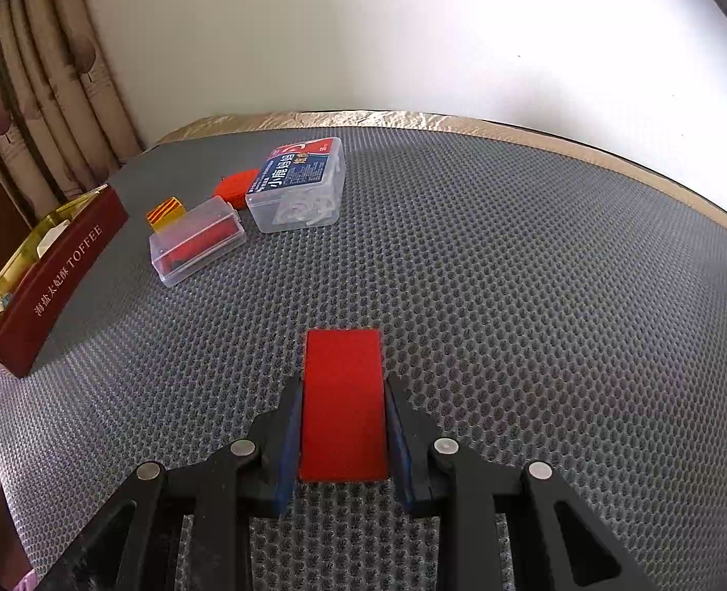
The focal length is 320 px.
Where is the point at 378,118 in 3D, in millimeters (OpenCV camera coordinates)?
(21, -218, 351)

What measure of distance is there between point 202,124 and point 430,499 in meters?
0.67

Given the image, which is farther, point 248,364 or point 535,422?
point 248,364

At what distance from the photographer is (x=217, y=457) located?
0.218 feet

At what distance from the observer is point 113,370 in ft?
0.53

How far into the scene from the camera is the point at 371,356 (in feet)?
0.38

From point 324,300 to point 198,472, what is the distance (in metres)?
0.12

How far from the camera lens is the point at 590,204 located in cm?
20.9

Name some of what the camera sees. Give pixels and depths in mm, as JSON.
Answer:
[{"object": "small orange striped block", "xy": [166, 212], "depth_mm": 221}, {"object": "flat red block", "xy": [343, 404], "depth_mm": 103}, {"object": "grey mat", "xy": [500, 316], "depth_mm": 154}]

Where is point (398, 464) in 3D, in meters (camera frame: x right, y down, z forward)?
(0.010, 0.045, 0.077)

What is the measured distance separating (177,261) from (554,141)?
39.2 centimetres

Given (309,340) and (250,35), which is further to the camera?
(250,35)

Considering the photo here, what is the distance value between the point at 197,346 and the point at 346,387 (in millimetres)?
108

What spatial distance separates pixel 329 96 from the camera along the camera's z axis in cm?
42.4

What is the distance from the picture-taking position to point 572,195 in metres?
0.22

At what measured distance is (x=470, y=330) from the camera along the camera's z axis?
0.15 meters

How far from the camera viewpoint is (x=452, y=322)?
0.16m

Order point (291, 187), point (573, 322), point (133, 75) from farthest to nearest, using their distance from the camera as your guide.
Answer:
point (133, 75) → point (291, 187) → point (573, 322)
